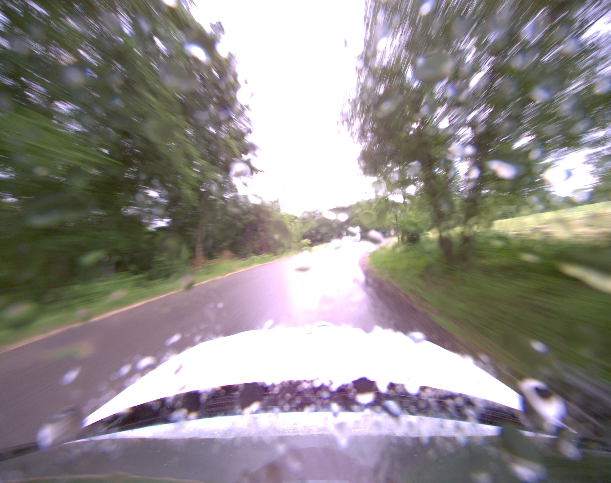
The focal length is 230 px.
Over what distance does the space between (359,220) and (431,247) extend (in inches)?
2463

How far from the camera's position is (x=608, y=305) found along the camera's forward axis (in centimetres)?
326

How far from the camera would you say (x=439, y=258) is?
7.57 m

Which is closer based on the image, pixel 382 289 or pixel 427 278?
pixel 382 289

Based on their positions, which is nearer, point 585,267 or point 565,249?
point 585,267

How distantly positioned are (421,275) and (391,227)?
5643 centimetres

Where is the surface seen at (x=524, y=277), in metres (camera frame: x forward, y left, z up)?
(5.31, -5.17, -0.84)

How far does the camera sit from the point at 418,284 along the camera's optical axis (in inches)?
297

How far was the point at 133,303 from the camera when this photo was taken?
586 cm

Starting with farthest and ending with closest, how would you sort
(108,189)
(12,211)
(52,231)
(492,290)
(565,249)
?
(52,231)
(108,189)
(12,211)
(565,249)
(492,290)

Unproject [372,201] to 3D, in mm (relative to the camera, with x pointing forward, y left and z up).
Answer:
(21173, -6243, 3663)

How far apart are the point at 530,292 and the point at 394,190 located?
25.3ft

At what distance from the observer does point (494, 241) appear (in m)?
9.70

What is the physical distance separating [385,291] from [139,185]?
1428 cm

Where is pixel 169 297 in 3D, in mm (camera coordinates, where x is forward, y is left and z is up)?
(6383, 3745, -1525)

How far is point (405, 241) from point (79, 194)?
54.7 ft

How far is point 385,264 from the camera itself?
1227 cm

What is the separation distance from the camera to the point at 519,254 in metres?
6.70

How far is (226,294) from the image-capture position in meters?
6.36

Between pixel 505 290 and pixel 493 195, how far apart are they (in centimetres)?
1326

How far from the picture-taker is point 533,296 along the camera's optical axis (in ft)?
14.1

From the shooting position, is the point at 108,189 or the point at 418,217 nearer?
the point at 108,189

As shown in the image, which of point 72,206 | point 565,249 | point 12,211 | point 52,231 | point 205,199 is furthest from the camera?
point 205,199
